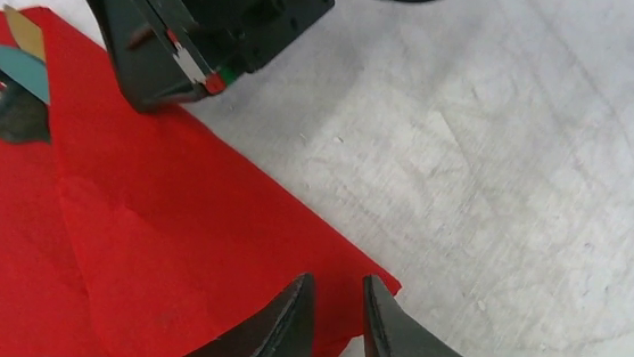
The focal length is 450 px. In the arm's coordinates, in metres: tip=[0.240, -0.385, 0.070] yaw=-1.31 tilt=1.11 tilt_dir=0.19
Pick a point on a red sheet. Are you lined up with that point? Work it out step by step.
Red sheet: pixel (143, 238)
Where the gripper would land if lowered vertically: (330, 294)
Gap right in the image ≈ -0.078 m
Gap up in the image ≈ 0.020 m
Image right, in the arm's axes = (cos(yaw), sin(yaw)) = (cos(-1.31), sin(-1.31)) = (0.258, -0.966)
Image up, in the arm's axes = (-sin(yaw), cos(yaw)) = (0.966, 0.258)
Move = gap right * image right + gap up * image up = -0.078 * (0.258, -0.966) + 0.020 * (0.966, 0.258) = (-0.001, 0.081) m
Target = tip + move = (0.240, -0.385) + (-0.001, 0.081) = (0.239, -0.304) m
Distance to move = sqrt((-0.001)^2 + 0.081^2) = 0.081 m
Lined up (within 0.02 m)? 0.081 >= 0.02, so no
